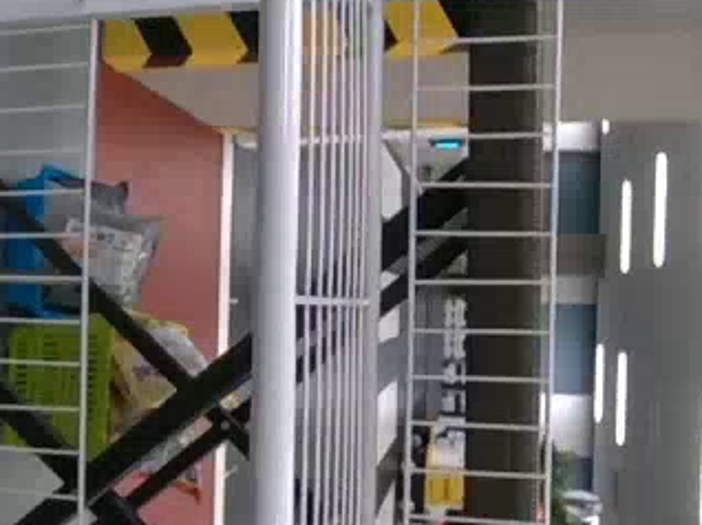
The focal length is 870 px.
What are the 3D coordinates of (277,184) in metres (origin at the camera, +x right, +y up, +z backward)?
(-0.021, 0.022, -0.248)

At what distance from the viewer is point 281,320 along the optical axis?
0.805 feet

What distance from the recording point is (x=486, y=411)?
48.0 centimetres

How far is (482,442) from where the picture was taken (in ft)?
1.570

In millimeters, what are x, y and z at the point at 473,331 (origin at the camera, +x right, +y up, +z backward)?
(65, -38, -484)

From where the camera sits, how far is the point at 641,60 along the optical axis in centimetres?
167.3

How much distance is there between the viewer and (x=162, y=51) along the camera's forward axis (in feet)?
5.178

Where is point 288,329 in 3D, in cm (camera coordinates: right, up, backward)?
(-1.8, -1.9, -24.6)

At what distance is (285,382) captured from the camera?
0.243 metres

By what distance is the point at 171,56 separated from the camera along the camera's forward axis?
1.577m

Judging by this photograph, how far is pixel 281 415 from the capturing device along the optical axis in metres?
0.240

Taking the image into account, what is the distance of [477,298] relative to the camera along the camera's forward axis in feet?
1.594
